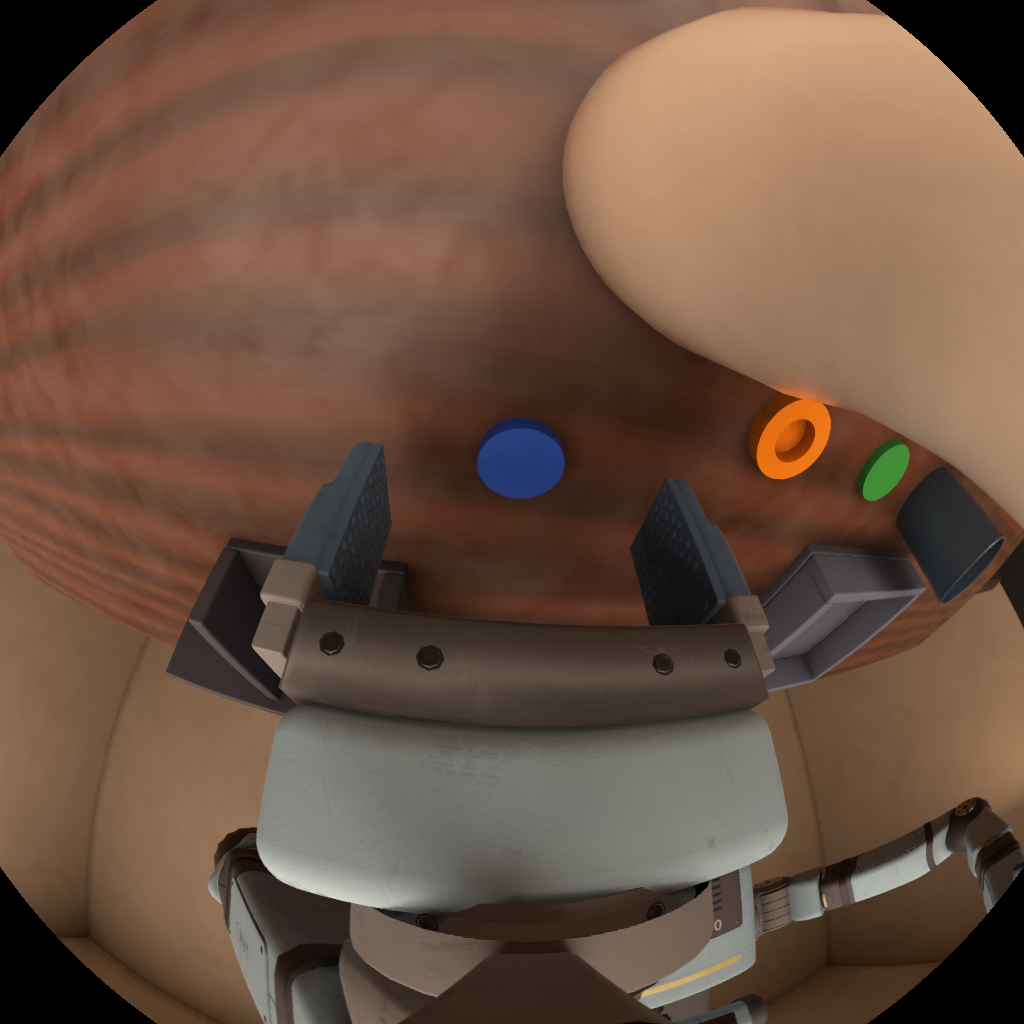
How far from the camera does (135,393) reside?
0.378 ft

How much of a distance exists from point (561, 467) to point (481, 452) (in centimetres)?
3.2

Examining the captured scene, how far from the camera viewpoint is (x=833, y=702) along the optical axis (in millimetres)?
1799

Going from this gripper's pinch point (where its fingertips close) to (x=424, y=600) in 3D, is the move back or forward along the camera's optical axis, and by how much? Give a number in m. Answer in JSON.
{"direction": "forward", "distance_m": 0.095}

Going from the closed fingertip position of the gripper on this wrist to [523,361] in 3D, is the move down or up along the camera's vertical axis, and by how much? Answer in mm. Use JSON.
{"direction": "up", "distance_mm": 49}

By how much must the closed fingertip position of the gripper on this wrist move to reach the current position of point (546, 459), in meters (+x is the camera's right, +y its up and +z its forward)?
(0.010, 0.017, 0.012)

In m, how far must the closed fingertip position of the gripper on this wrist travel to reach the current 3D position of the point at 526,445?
0.023

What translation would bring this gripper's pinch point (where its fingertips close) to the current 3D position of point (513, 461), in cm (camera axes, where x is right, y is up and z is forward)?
(-0.3, 1.6, 1.3)

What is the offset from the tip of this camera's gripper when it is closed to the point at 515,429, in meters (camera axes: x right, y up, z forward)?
(-0.002, 0.026, 0.003)

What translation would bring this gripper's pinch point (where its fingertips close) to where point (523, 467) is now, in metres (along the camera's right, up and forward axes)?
(0.001, 0.014, 0.015)

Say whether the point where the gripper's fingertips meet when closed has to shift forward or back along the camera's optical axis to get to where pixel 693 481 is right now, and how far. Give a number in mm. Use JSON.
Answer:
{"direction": "forward", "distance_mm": 29}

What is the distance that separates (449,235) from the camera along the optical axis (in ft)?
0.304

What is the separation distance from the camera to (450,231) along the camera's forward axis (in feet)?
0.301

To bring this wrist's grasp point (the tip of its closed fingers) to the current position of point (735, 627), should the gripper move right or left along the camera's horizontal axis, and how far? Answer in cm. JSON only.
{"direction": "right", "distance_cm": 4.7}

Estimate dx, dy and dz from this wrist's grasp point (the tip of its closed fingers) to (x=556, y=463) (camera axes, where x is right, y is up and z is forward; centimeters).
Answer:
(1.4, 1.5, 1.4)

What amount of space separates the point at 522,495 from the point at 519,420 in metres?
0.033

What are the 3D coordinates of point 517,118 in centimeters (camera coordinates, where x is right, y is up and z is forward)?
(0.2, 11.3, 6.5)

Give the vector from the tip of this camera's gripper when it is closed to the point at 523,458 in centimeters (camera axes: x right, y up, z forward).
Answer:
(0.1, 1.7, 1.2)

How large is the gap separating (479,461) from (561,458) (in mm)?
32

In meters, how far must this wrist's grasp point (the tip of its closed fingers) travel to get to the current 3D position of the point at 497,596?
0.107
